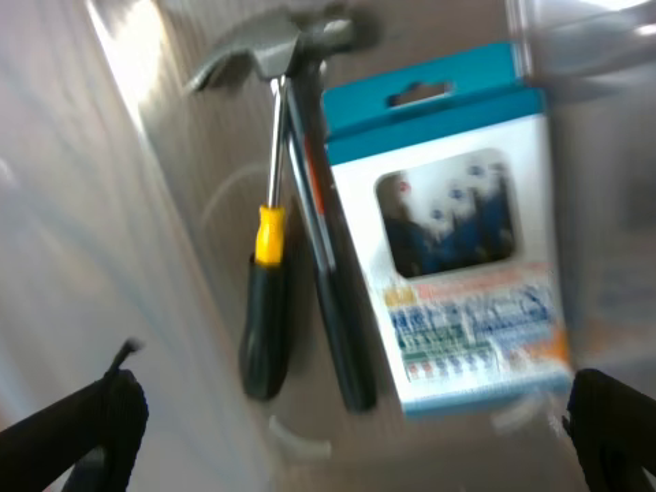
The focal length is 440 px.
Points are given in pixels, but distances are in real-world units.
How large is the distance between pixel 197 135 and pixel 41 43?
71 millimetres

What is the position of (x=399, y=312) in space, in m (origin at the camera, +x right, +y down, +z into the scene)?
(0.031, 0.028, 0.187)

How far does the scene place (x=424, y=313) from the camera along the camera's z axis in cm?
18.5

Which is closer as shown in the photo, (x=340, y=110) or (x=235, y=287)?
(x=340, y=110)

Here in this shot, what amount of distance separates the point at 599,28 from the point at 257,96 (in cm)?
13.6

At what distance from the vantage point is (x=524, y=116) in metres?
0.152

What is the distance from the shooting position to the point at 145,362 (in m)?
0.243

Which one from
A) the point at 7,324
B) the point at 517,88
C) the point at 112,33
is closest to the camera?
the point at 517,88

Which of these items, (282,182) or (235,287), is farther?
(235,287)

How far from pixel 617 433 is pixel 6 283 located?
266 mm

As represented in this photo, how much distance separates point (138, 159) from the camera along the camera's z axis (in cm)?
20.1

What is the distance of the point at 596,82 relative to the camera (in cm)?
16.8

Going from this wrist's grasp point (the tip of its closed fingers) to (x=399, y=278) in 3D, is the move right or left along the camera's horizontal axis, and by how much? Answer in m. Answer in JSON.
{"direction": "right", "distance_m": 0.024}

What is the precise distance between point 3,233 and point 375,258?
0.181 m

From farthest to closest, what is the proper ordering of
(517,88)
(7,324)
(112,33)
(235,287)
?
(7,324)
(235,287)
(112,33)
(517,88)

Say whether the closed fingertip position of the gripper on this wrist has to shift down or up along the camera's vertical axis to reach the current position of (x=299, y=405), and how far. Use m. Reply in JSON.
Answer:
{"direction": "down", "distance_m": 0.052}

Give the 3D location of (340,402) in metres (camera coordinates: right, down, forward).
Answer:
(0.007, 0.085, 0.240)

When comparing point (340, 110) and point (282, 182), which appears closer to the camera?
point (340, 110)

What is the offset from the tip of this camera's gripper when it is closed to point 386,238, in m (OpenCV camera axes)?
(0.018, -0.037, 0.081)

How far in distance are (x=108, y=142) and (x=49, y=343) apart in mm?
120

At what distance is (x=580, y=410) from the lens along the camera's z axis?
89 mm

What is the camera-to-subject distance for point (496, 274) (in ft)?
0.573

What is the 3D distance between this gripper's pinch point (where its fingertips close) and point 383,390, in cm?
14.8

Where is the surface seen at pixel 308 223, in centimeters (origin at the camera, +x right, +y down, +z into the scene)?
(-0.9, -1.0, 20.0)

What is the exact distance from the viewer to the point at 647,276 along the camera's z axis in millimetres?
196

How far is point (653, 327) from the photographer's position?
0.673 feet

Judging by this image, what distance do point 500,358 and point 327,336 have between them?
0.261ft
